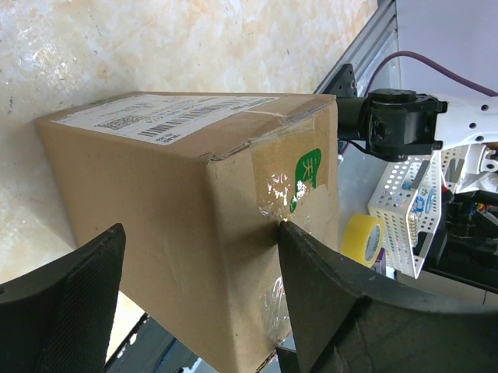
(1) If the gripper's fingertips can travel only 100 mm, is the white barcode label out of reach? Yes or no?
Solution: no
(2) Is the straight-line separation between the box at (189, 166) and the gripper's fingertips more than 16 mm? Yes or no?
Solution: yes
